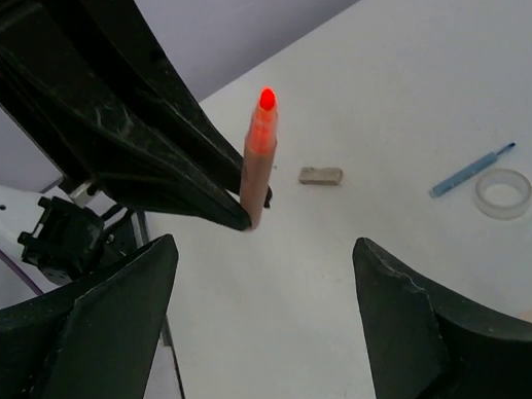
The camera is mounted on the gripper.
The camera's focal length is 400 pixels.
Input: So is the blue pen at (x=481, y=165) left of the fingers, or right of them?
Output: Right.
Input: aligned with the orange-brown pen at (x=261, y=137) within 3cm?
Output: No.
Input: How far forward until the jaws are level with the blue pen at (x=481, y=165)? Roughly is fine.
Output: 23cm.
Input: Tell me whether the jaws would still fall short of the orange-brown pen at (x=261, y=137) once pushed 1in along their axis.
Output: No.
